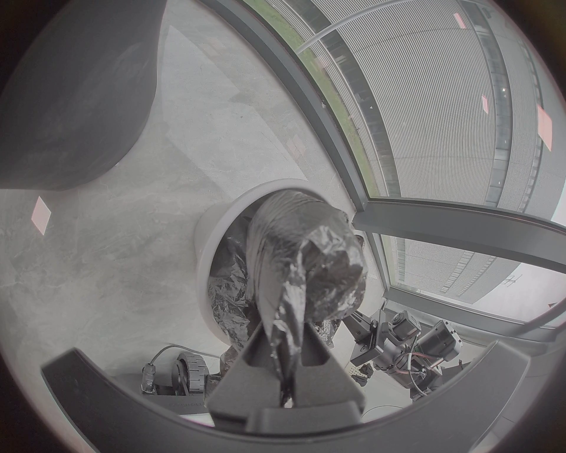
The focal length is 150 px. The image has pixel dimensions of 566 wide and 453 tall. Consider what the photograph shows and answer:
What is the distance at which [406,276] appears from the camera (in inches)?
46.95

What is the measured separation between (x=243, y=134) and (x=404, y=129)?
19.81 inches

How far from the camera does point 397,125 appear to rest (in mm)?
367

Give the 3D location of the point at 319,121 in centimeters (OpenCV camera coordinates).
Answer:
(12.2, -36.5, 45.4)

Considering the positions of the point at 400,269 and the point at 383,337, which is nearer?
the point at 383,337

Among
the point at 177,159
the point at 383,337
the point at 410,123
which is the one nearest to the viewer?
the point at 383,337

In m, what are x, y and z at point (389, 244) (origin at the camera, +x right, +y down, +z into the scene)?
(0.765, 0.118, 0.970)

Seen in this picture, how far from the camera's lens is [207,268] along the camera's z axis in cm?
11.9

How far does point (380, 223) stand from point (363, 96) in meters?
0.515

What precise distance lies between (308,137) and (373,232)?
527 millimetres

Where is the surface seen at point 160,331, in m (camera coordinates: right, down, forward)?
(-0.312, 0.264, 0.274)

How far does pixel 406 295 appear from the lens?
1.396 m

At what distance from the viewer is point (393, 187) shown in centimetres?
58.7

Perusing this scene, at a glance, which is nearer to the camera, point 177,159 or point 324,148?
point 177,159

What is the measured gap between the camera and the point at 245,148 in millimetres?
357

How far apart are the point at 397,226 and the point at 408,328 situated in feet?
1.767

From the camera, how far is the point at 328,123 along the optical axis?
18.56 inches

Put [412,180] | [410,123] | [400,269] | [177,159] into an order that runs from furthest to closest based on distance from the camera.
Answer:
[400,269]
[412,180]
[410,123]
[177,159]

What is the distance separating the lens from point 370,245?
0.951 meters

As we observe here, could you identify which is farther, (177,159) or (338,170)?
(338,170)

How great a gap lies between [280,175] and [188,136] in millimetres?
263

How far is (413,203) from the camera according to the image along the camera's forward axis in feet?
1.838

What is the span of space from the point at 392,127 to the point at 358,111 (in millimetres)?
129
